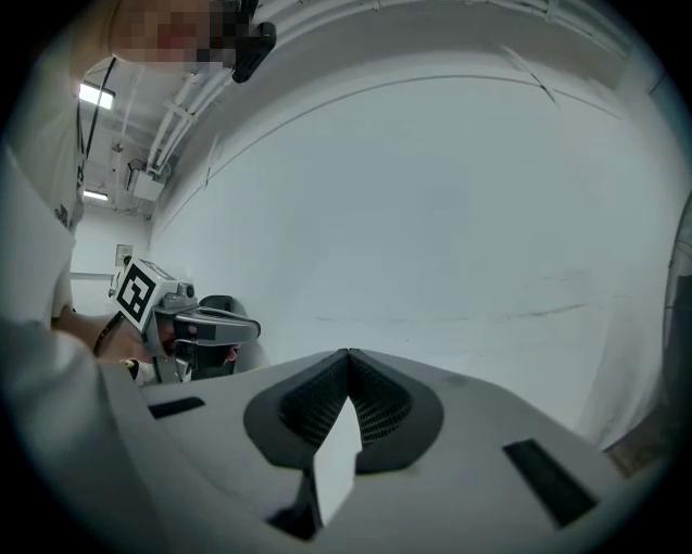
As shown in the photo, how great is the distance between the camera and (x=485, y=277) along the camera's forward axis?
39.7 cm

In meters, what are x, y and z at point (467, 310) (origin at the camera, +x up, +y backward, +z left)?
(-0.100, -0.416, -0.360)

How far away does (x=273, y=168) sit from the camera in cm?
72.9

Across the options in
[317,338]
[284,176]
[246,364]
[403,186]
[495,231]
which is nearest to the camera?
[495,231]

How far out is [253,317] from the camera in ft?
2.483

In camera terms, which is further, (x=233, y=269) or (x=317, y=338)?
(x=233, y=269)

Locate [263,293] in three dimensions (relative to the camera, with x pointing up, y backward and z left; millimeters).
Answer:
(-81, -728, 390)

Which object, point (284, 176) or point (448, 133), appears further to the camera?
point (284, 176)

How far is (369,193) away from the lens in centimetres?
53.8

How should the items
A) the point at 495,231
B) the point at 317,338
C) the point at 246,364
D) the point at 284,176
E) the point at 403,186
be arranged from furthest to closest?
1. the point at 246,364
2. the point at 284,176
3. the point at 317,338
4. the point at 403,186
5. the point at 495,231

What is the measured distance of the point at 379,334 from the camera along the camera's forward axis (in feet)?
1.710

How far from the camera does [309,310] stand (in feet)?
2.056

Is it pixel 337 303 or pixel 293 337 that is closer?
pixel 337 303

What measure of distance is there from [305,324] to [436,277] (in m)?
0.502

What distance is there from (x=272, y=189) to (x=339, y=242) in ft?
1.603

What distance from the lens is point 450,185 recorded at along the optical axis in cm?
43.2

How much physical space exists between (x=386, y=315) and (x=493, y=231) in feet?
1.407

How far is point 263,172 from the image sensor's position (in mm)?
760

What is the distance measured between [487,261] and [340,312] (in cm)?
50.3

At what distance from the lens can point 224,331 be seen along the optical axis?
0.163 metres

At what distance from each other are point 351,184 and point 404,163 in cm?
20.8

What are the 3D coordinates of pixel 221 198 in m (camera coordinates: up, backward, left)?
(0.558, -0.938, 0.894)

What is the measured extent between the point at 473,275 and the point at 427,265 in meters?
0.142
